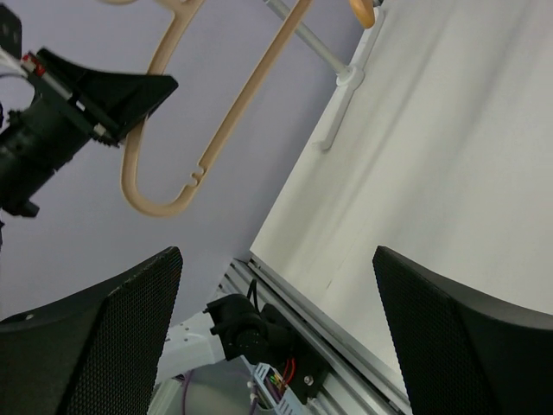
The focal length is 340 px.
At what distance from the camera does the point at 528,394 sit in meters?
0.060

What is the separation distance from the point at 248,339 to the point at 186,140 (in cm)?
43.4

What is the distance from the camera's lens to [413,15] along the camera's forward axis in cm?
69.5

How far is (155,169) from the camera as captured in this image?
0.701m

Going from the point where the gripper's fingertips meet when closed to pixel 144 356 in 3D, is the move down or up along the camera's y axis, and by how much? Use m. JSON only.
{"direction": "down", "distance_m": 0.028}

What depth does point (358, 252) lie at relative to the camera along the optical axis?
540 millimetres

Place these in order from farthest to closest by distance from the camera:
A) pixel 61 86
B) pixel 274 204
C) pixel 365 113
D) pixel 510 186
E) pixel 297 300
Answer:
1. pixel 274 204
2. pixel 365 113
3. pixel 297 300
4. pixel 510 186
5. pixel 61 86

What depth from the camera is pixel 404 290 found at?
0.369ft

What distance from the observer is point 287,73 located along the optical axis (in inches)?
31.00

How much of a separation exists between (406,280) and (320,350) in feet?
1.451

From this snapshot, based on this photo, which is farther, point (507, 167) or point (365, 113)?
point (365, 113)

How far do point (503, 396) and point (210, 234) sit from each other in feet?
2.490

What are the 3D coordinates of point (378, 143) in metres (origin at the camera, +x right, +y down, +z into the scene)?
(0.178, -0.121, 0.610)

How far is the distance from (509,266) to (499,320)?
36.5cm

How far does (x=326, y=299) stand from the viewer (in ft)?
1.810

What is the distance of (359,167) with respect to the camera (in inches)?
24.52

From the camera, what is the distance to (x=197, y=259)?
79.6cm

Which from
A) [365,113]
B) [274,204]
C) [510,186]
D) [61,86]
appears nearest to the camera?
[61,86]

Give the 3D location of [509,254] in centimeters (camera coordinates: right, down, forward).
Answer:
(25.5, 4.8, 37.2)

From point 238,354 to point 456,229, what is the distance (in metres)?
0.344

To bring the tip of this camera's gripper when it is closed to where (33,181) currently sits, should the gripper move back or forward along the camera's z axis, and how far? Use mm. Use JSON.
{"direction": "forward", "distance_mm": 176}

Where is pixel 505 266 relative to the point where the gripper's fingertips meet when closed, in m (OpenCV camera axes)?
(0.251, 0.042, 0.221)

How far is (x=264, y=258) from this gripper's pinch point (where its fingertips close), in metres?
0.594

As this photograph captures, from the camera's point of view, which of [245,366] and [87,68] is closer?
[87,68]

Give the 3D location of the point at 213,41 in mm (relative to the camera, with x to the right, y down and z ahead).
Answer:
(-137, -349, 694)

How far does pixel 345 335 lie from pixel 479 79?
0.430 m

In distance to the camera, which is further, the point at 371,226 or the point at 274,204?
the point at 274,204
